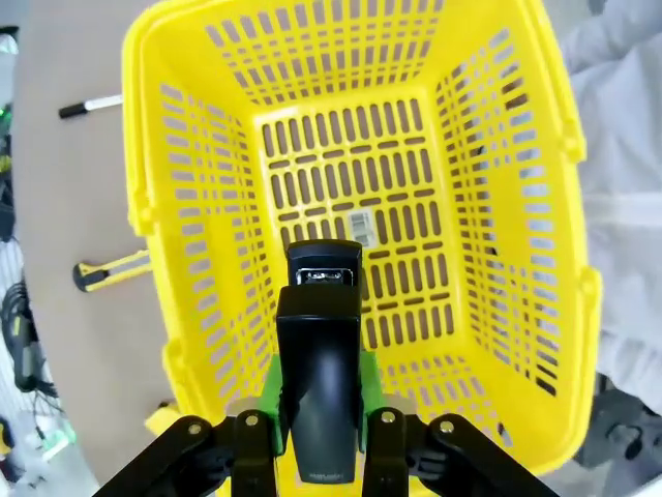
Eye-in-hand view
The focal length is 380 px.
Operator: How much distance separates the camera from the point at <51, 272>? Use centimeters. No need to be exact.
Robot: 37 cm.
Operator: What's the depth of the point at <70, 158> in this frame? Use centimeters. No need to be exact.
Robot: 35 cm.
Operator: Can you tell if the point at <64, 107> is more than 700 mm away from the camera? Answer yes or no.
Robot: No.
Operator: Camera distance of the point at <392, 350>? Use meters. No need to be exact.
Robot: 0.32 m.
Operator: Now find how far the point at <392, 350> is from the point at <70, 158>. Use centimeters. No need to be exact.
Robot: 39 cm.
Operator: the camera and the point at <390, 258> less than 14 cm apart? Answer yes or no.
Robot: No.
